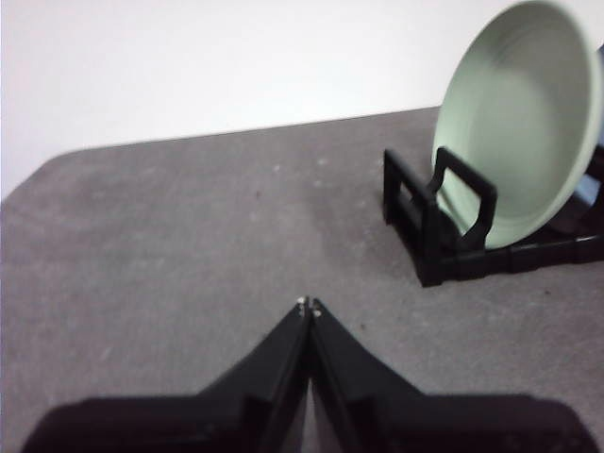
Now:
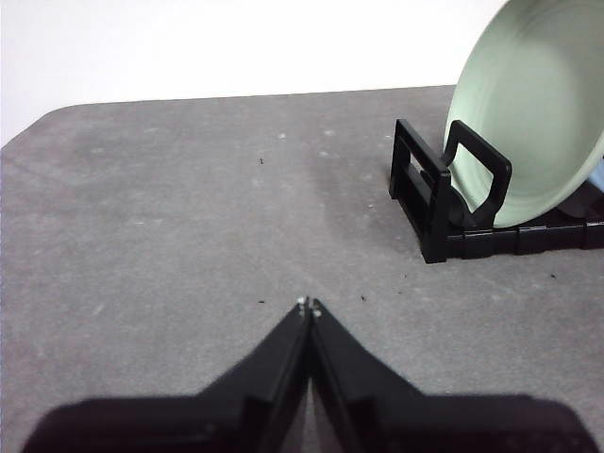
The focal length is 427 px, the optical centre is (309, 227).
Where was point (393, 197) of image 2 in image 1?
[387, 223]
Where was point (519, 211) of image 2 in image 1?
[510, 231]
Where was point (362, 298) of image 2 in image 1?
[362, 326]
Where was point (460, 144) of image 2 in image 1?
[447, 168]
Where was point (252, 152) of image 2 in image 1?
[249, 186]
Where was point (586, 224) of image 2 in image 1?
[576, 239]
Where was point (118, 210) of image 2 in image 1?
[121, 253]
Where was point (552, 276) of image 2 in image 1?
[547, 292]
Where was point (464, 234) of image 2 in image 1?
[457, 257]
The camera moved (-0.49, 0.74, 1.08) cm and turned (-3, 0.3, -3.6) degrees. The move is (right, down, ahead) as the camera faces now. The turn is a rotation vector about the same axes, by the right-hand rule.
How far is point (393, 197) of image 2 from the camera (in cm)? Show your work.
Same point in image 1: (387, 223)
Lens distortion: small
Corrected for the turn = (387, 223) rotated by (3, -0.3, 3.6) degrees = (386, 205)
Disparity in y = 205 - 197 = 8 px, too small to triangulate
Depth ≈ 42.6 cm
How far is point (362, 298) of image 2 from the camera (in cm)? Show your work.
Same point in image 1: (362, 326)
Lens distortion: small
Corrected for the turn = (362, 326) rotated by (3, -0.3, 3.6) degrees = (354, 306)
Disparity in x = 354 - 362 = -8 px, too small to triangulate
Depth ≈ 30.6 cm
